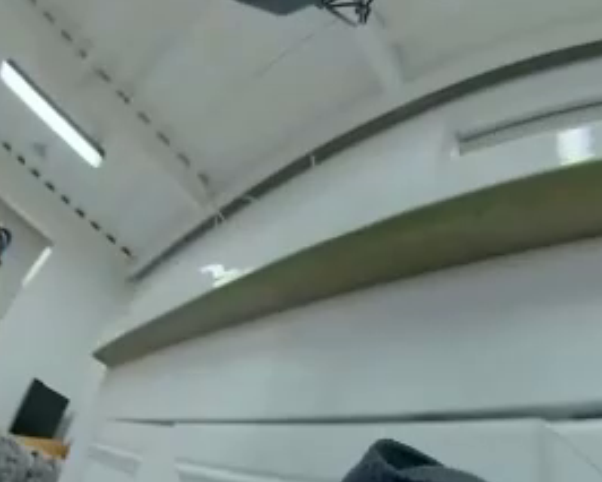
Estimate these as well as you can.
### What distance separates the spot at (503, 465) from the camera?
About 3.4 inches from the camera.

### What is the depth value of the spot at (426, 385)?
I'd say 5.4 inches.

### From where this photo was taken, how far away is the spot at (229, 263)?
The camera is 12.2 inches from the spot at (229, 263).

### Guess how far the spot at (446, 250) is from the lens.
Looks like 7.2 inches.

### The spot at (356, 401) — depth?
6.2 inches.

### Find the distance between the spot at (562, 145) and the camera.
Depth: 5.6 inches.

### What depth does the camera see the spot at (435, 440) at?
4.4 inches from the camera.

